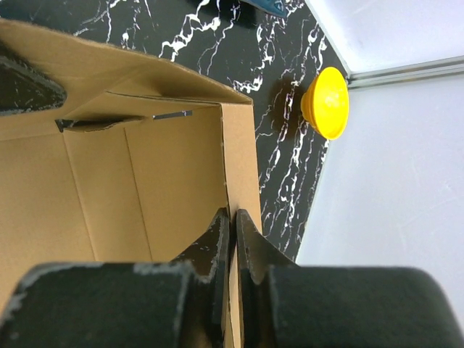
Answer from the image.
**Which way should I jog the tool to line it up with the box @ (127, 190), left or right?**
Left

**At what distance from the camera does the box appear?**
306mm

